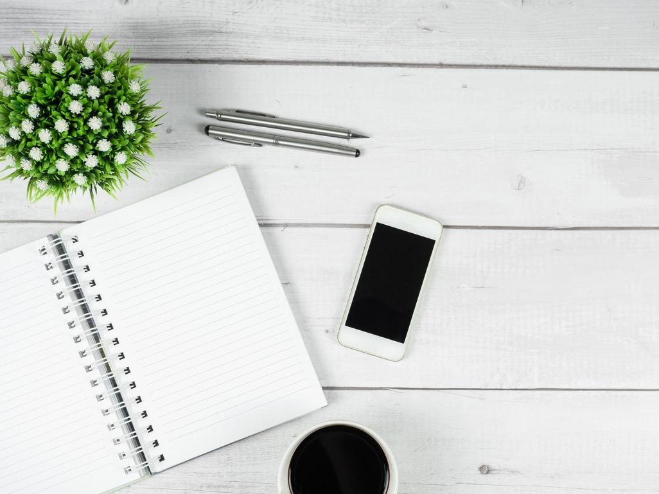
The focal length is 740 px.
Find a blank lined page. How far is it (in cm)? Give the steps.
Location: (196, 318)
Endpoints: (157, 197), (237, 439)
Span in pixels = sqrt((237 - 157)**2 + (439 - 197)**2) = 255 px
True span ~ 20.8 cm
Depth = focal length * true span / span in pixels = 740 * 20.8 / 255 = 60.4 cm
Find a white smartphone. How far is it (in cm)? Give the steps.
Location: (389, 282)
Endpoints: (369, 353), (411, 212)
Span in pixels = sqrt((411 - 369)**2 + (353 - 212)**2) = 147 px
True span ~ 12.2 cm
Depth = focal length * true span / span in pixels = 740 * 12.2 / 147 = 61.4 cm
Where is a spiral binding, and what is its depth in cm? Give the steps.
Location: (99, 352)
Endpoints: (54, 236), (144, 469)
Span in pixels = sqrt((144 - 54)**2 + (469 - 236)**2) = 250 px
True span ~ 20.2 cm
Depth = focal length * true span / span in pixels = 740 * 20.2 / 250 = 59.8 cm
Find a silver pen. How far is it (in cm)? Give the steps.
Location: (279, 123)
Endpoints: (205, 112), (366, 136)
Span in pixels = sqrt((366 - 205)**2 + (136 - 112)**2) = 163 px
True span ~ 13.4 cm
Depth = focal length * true span / span in pixels = 740 * 13.4 / 163 = 60.8 cm
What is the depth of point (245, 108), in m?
0.616
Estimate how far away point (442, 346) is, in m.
0.624
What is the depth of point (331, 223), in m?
0.619
